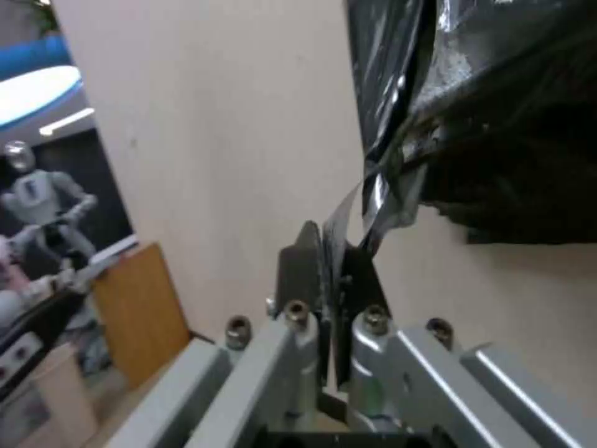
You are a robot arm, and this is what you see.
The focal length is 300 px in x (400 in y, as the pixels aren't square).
| point (556, 371) vs point (297, 225) farther | point (297, 225) |
| depth reading for point (345, 74) (cm) | 46 |
| point (561, 353) distance from viewpoint (cm) | 37 |
| depth to point (564, 345) (cm) | 37 |
